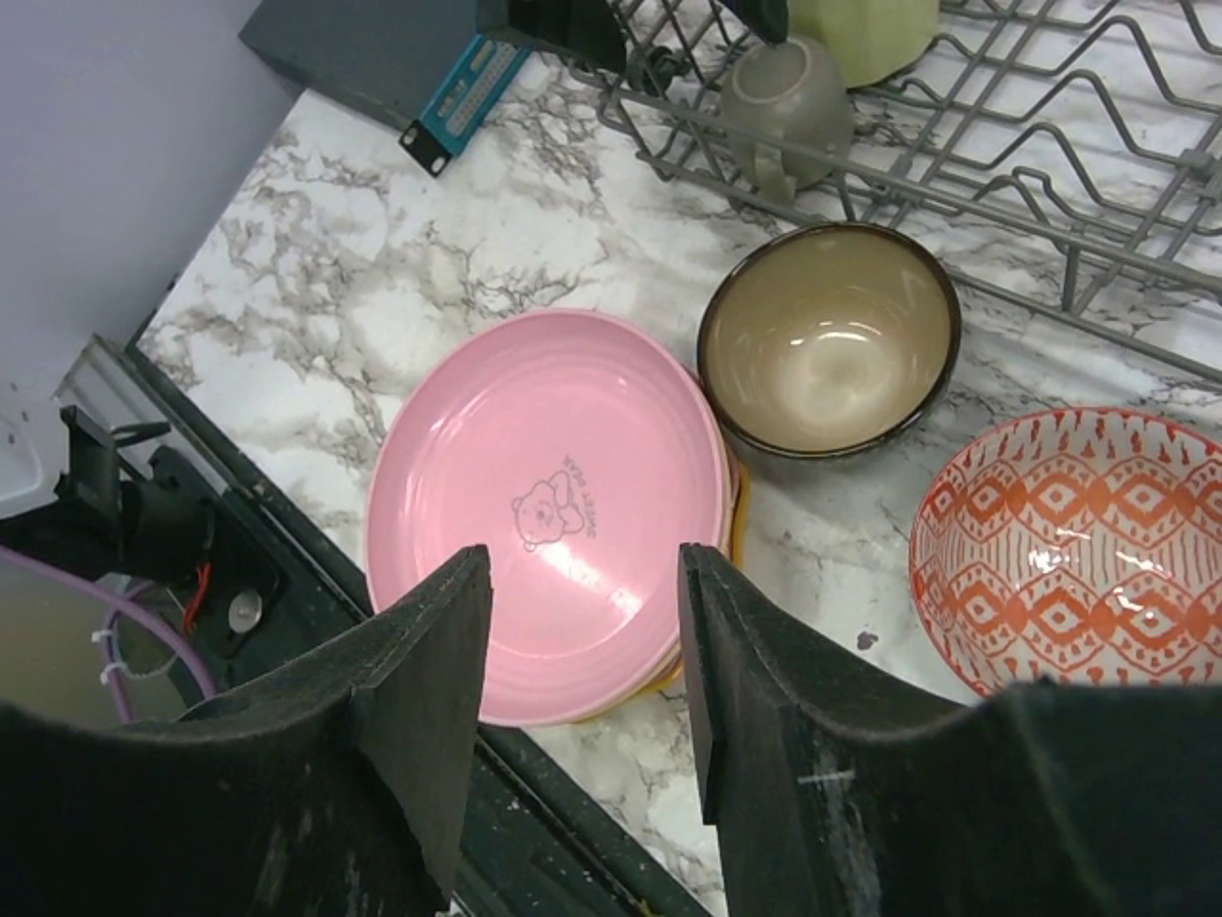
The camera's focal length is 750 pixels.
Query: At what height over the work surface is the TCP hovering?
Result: The drop is 229 mm.
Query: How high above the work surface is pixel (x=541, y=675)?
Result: It's 49 mm up.
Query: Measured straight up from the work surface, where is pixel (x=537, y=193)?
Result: It's 0 mm up.
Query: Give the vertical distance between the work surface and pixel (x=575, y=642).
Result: It's 46 mm up.
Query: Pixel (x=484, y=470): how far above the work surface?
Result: Its height is 49 mm.
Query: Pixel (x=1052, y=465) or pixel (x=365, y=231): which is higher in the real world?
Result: It's pixel (x=1052, y=465).
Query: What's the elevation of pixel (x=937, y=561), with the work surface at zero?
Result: It's 40 mm up.
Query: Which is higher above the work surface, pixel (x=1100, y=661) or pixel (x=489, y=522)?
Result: Pixel (x=489, y=522) is higher.
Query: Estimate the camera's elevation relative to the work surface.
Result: The camera is at 360 mm.
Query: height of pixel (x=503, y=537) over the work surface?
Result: Its height is 45 mm.
